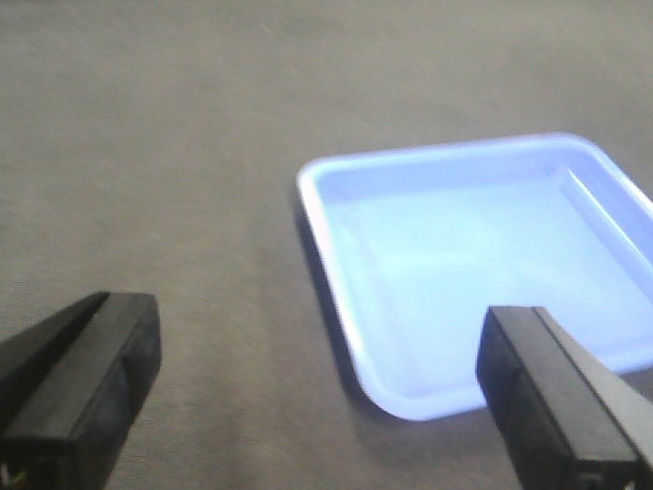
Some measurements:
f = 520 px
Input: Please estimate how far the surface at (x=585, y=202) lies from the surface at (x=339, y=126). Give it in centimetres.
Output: about 27.4 cm
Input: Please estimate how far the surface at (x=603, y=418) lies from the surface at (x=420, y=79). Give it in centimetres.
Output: about 65.7 cm
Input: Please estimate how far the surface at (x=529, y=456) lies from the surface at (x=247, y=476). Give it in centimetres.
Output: about 29.5 cm
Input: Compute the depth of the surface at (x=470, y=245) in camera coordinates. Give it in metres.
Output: about 0.502 m
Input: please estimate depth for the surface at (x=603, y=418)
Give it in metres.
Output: about 0.085 m
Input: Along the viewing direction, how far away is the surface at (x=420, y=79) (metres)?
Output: about 0.689 m
